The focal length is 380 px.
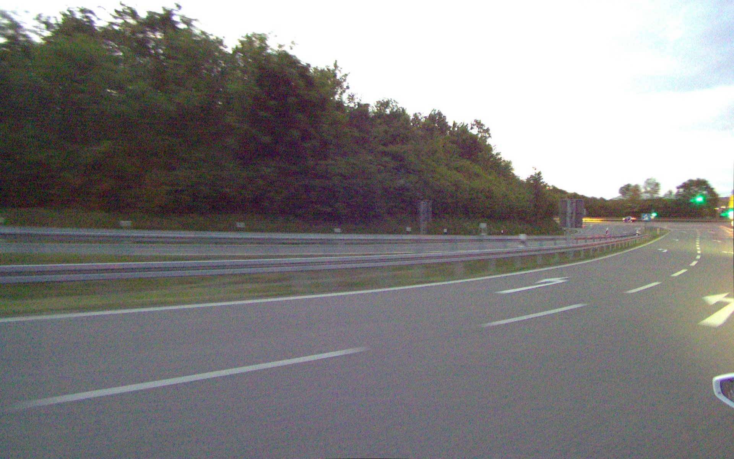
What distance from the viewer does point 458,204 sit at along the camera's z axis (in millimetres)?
38527

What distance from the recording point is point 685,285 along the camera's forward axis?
10912 mm

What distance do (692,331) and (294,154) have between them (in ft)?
74.3

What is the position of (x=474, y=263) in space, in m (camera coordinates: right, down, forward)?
(4.35, 1.25, 15.54)

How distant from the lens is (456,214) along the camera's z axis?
39.1m

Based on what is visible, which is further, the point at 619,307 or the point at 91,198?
the point at 91,198

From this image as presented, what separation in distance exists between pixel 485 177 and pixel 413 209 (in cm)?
2370

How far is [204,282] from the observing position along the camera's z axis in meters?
9.94

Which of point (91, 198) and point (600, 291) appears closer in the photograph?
point (600, 291)

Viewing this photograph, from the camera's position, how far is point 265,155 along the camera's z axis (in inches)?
1072

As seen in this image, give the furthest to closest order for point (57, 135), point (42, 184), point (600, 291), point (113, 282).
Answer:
1. point (57, 135)
2. point (42, 184)
3. point (600, 291)
4. point (113, 282)

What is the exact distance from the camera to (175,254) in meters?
11.1

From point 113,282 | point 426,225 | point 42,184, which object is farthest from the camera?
point 426,225

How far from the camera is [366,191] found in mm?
28945

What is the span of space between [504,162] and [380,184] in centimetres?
4758

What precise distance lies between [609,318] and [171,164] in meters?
24.3

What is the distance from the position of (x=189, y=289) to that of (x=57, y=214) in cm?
1531

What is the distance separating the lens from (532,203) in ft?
173

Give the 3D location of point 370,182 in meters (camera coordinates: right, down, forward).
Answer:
(0.08, -3.68, 28.90)

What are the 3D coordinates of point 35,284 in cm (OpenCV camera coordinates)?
(-743, 110, 836)

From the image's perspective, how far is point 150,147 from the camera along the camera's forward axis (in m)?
23.4

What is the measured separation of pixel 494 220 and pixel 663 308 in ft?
127
